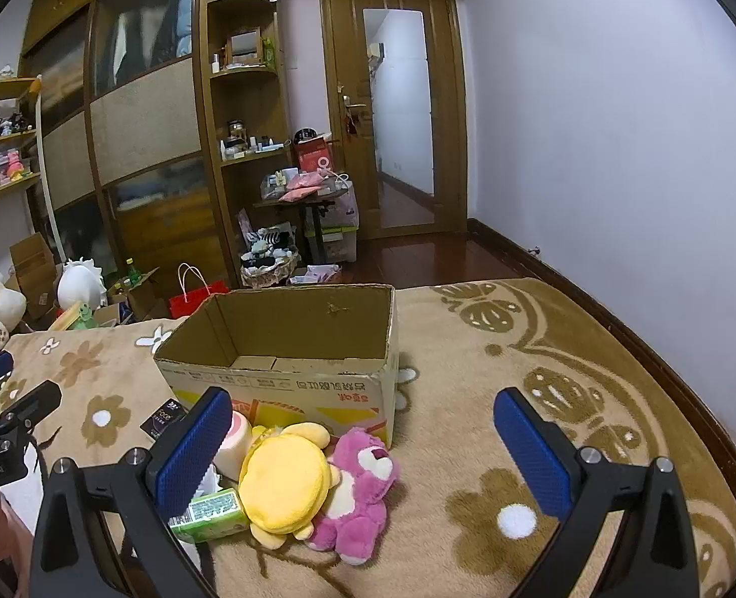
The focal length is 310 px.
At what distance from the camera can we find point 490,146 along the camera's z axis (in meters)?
1.714

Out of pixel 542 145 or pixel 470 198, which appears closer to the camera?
pixel 542 145

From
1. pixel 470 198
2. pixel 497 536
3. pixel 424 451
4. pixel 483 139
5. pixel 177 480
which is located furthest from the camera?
pixel 470 198

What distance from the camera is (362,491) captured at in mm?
207

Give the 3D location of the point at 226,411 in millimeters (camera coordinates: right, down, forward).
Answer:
(-48, 38, 92)

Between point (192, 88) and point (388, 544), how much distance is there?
161.0 cm

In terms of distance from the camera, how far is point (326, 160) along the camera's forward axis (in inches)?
65.81

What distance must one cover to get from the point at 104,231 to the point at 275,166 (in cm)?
110.1

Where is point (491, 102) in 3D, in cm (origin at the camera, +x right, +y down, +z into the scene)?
(77.2, -122.3, 154.0)

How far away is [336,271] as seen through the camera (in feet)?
4.586

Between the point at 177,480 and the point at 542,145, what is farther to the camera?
the point at 542,145

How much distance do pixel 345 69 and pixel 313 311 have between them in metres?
1.865

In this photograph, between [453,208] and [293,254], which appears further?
[453,208]

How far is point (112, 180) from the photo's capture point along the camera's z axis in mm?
1085

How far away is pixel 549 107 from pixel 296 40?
150.8 centimetres

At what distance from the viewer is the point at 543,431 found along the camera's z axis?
0.237ft

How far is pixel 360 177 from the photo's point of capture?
1916 mm

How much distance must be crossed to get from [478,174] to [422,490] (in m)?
2.136

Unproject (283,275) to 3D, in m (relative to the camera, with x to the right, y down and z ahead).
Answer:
(-0.390, -0.110, 1.402)

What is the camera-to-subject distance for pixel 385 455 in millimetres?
234

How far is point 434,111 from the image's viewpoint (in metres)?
1.762

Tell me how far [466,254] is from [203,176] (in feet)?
5.184

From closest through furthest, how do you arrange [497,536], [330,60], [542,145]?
[497,536]
[542,145]
[330,60]
